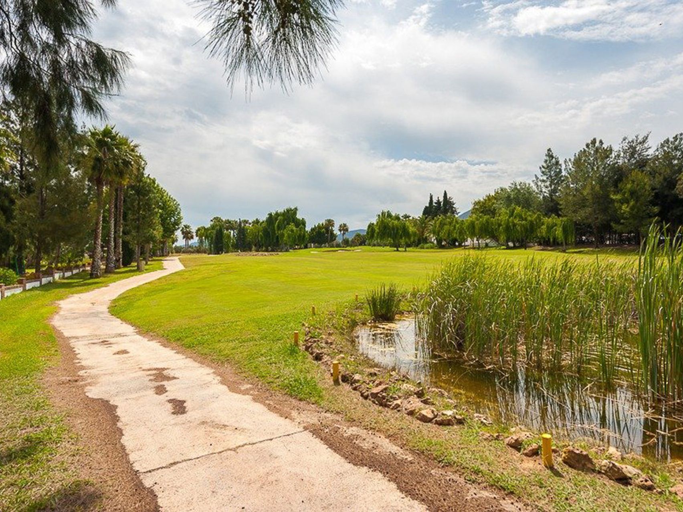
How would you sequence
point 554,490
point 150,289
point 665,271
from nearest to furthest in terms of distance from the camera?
point 554,490 < point 665,271 < point 150,289

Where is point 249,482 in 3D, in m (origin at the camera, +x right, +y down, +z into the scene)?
(-0.88, 2.18, 3.91)

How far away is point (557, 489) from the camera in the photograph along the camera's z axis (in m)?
3.67

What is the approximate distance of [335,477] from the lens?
13.1 feet

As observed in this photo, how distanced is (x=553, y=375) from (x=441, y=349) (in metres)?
2.72

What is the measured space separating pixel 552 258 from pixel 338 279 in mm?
18577

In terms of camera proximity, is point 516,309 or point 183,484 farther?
point 516,309

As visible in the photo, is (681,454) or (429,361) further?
(429,361)

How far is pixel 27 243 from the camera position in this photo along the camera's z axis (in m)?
28.7

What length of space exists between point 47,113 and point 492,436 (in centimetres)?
643

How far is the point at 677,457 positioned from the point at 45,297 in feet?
78.1

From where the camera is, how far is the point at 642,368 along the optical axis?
5887 mm

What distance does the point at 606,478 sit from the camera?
153 inches

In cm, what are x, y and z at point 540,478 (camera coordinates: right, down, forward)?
(191, 212, 385)

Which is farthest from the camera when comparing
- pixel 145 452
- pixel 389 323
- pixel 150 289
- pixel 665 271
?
pixel 150 289

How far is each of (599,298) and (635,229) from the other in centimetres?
5206

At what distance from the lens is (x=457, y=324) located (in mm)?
9887

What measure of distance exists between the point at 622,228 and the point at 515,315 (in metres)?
52.9

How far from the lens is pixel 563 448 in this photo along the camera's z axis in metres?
4.47

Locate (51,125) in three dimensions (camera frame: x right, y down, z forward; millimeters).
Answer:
(-3372, -1509, 4757)

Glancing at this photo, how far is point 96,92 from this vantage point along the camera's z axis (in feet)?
15.6

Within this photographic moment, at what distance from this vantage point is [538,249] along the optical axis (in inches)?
2488

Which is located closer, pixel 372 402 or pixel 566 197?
pixel 372 402
